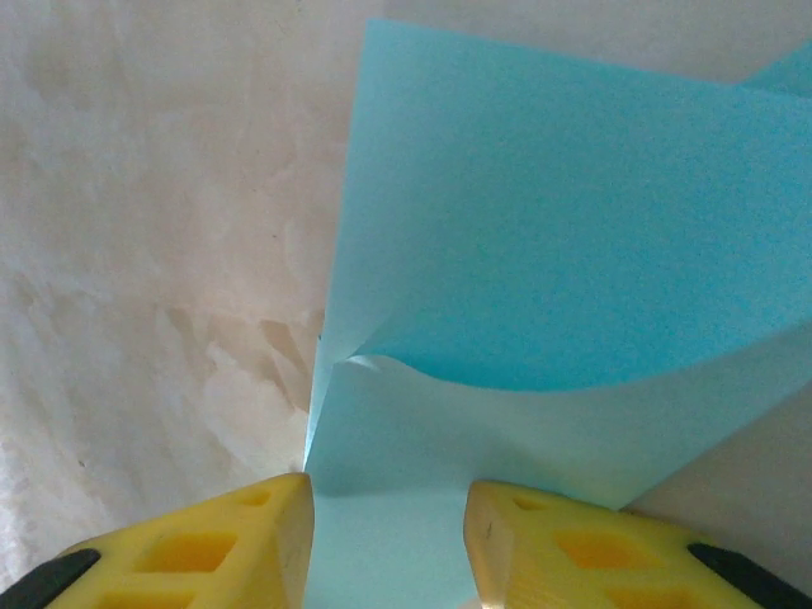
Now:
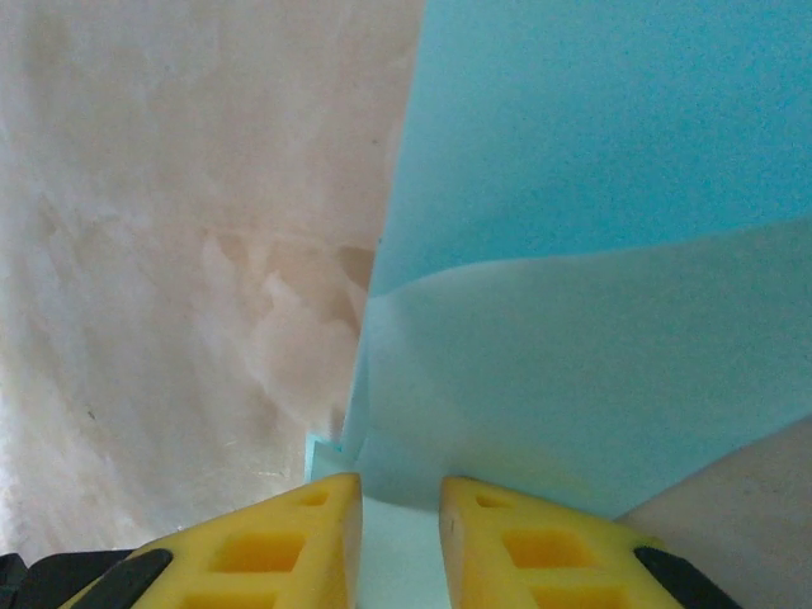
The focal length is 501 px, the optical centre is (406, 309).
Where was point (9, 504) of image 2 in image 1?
[15, 541]
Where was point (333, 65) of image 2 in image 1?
[235, 173]
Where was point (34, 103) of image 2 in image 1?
[4, 192]
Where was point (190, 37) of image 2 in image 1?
[125, 144]
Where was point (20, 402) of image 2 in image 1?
[19, 453]
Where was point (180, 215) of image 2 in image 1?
[134, 291]
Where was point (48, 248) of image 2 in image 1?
[29, 316]
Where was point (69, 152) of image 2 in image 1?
[37, 235]
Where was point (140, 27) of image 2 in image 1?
[84, 134]
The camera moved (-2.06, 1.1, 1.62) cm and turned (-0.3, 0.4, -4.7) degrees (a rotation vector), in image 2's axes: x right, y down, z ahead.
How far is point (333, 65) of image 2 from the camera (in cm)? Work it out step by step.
In image 1: (235, 173)
Lens distortion: small
With the camera's turn undone = (235, 173) rotated by (0.3, -0.4, 4.7) degrees = (243, 156)
Shift in y = 156 - 65 = 91 px
Pixels from centre = 156 - 309 = -153 px
Depth = (focal length * move down - pixels from centre * move ahead) / shift = (501 * 1.1 - (-153) * 1.62) / 91 = (551.1 - (-247.86)) / 91 = 798.96 / 91 = 8.8 cm
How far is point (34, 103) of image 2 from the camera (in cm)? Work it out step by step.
In image 1: (4, 192)
Lens distortion: small
With the camera's turn undone = (4, 192) rotated by (0.3, -0.4, 4.7) degrees = (9, 156)
Shift in y = 156 - 103 = 53 px
Pixels from centre = 156 - 309 = -153 px
Depth = (focal length * move down - pixels from centre * move ahead) / shift = (501 * 1.1 - (-153) * 1.62) / 53 = (551.1 - (-247.86)) / 53 = 798.96 / 53 = 15.1 cm
